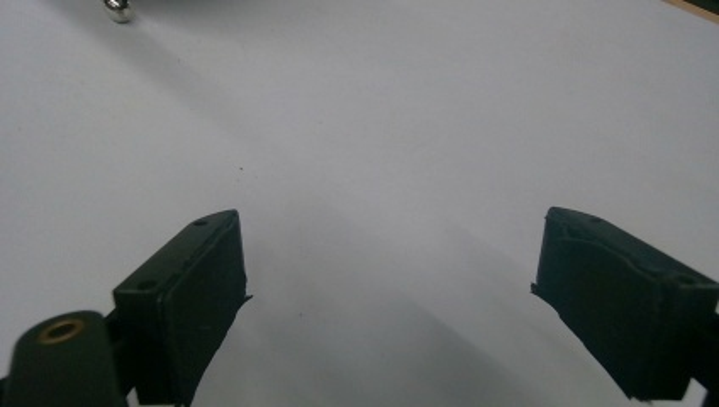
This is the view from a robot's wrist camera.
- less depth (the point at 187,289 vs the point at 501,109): point at 187,289
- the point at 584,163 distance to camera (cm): 18.4
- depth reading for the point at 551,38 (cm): 24.9
